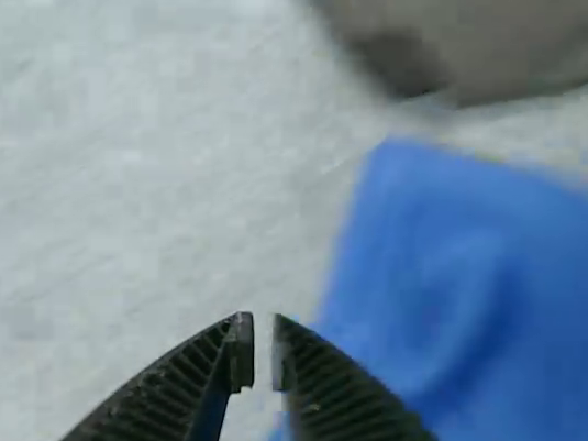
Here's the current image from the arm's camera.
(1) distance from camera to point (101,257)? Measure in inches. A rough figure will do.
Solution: Roughly 8 in
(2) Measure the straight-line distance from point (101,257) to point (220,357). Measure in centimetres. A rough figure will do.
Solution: Roughly 12 cm
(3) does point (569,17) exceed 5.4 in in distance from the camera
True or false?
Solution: True
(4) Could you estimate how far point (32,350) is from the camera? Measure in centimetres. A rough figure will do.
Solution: Roughly 21 cm
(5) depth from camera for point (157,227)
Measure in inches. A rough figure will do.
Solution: Roughly 8 in
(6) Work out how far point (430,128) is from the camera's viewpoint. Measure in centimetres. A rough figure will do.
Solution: Roughly 20 cm
